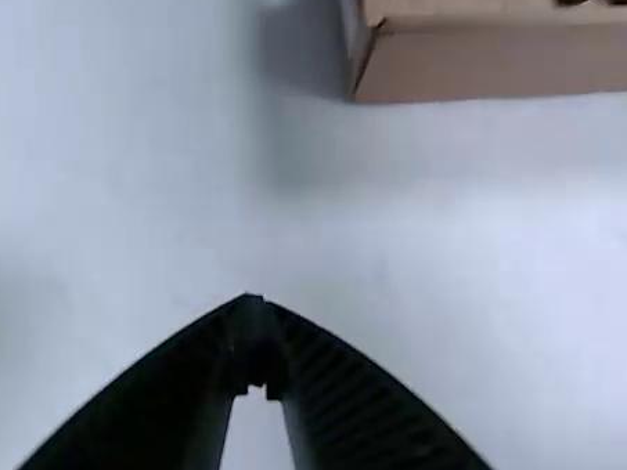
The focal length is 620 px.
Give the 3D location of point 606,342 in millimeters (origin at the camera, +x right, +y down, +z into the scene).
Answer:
(111, 40, 239)

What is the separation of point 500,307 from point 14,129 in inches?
7.93

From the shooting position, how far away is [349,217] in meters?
0.245

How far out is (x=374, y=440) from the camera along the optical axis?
92 mm

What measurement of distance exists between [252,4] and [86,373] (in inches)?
6.45

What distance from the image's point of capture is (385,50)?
0.689ft

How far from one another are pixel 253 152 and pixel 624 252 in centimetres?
15.1

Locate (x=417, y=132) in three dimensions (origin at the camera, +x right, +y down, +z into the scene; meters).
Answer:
(0.042, -0.042, 0.256)

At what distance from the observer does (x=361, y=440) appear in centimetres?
9.2

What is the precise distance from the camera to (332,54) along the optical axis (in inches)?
10.33

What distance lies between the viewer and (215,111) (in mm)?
253

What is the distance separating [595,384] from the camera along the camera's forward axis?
235mm

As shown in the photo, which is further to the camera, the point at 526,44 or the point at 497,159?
the point at 497,159

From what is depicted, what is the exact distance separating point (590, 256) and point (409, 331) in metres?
0.078

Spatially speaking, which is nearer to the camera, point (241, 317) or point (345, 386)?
point (345, 386)

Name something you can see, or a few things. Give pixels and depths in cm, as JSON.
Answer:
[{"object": "box", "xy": [550, 53], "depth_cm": 21.9}]

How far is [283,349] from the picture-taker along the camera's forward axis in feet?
0.381

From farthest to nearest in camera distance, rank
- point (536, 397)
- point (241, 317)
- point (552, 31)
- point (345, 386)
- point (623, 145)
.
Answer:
point (623, 145) → point (536, 397) → point (552, 31) → point (241, 317) → point (345, 386)
